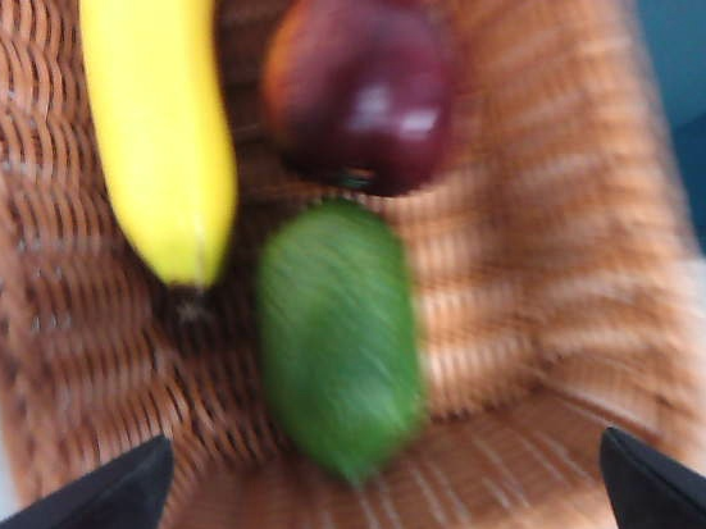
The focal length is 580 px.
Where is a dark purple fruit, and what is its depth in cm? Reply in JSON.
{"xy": [360, 90], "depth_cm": 16.4}
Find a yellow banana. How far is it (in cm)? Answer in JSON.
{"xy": [162, 130], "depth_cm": 17.2}
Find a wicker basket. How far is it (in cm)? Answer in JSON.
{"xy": [546, 258], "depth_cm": 20.5}
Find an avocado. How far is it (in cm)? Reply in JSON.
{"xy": [340, 338], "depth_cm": 16.2}
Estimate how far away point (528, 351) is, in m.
0.22
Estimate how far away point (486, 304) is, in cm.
22.0
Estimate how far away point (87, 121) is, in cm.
18.7
